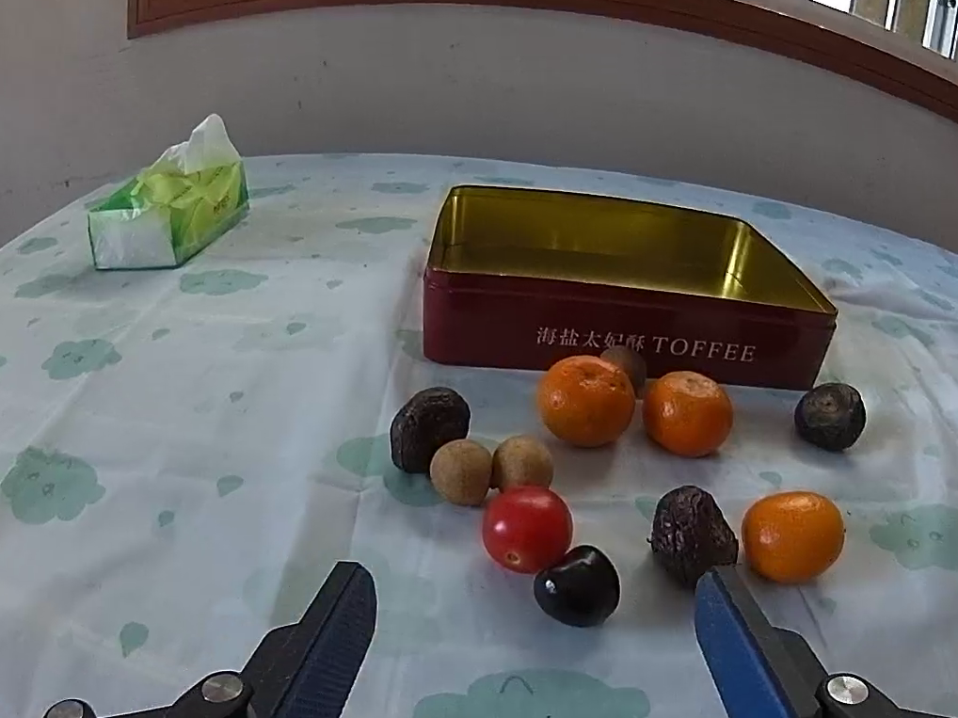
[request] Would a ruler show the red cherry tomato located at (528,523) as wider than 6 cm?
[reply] nope
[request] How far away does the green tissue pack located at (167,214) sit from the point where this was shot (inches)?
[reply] 13.9 in from the camera.
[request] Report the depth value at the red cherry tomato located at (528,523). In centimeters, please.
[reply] Roughly 18.7 cm.
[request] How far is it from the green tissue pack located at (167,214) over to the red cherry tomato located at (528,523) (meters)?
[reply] About 0.373 m.
